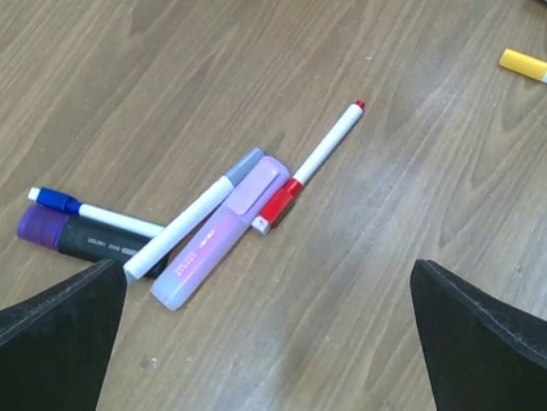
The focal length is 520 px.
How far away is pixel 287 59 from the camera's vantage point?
1.237 ft

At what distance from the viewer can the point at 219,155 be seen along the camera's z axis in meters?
0.363

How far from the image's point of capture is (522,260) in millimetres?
310

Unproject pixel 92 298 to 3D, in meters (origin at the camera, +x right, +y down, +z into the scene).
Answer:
(-0.045, 0.023, 0.129)

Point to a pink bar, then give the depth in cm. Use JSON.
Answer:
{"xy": [218, 235], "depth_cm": 33.1}

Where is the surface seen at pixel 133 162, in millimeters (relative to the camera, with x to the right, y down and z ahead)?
(-101, -31, 373)

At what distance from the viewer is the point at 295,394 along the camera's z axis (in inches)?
12.17

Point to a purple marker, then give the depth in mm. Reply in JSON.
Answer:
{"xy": [63, 231], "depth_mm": 347}

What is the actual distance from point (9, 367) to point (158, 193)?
0.902 ft

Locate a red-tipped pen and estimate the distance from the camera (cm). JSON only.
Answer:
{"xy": [318, 151], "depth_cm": 34.3}

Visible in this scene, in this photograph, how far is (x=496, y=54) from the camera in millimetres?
352

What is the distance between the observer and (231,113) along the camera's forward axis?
37.1 cm

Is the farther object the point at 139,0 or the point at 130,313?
the point at 139,0

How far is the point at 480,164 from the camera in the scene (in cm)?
33.1

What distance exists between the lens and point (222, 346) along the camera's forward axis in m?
0.325

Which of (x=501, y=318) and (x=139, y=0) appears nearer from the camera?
(x=501, y=318)

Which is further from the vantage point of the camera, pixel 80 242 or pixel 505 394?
pixel 80 242

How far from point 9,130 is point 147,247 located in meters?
0.164

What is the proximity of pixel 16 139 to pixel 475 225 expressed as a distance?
0.338 m

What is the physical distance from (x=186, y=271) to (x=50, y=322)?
0.730ft
